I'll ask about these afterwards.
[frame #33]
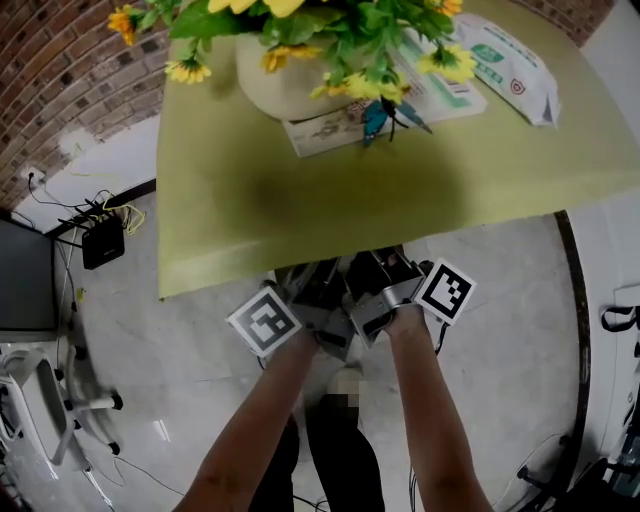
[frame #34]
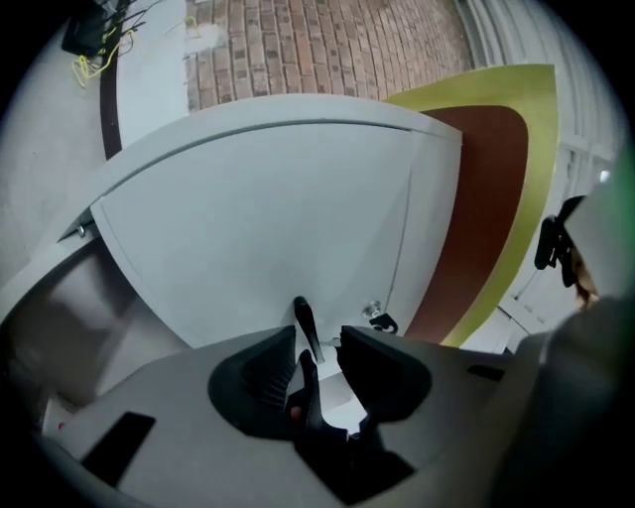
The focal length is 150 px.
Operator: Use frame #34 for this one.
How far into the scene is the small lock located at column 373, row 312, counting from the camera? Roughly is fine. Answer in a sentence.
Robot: The small lock located at column 373, row 312 is at a depth of 13 cm.
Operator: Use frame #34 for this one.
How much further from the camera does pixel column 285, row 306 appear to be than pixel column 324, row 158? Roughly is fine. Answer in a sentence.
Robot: Relative to the camera, pixel column 285, row 306 is deeper than pixel column 324, row 158 by 4 cm.
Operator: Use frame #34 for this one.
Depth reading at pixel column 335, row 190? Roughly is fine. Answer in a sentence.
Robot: The z-distance from the camera to pixel column 335, row 190 is 7 cm.
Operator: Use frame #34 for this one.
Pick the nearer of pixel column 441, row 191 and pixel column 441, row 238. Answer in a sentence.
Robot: Depth-wise, of pixel column 441, row 191 and pixel column 441, row 238, the nearer is pixel column 441, row 191.
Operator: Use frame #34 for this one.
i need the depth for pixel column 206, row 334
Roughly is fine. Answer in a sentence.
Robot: The distance from the camera to pixel column 206, row 334 is 9 cm.
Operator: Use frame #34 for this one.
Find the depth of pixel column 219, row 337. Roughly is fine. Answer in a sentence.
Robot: Along the camera's viewing axis, pixel column 219, row 337 is 9 cm out.
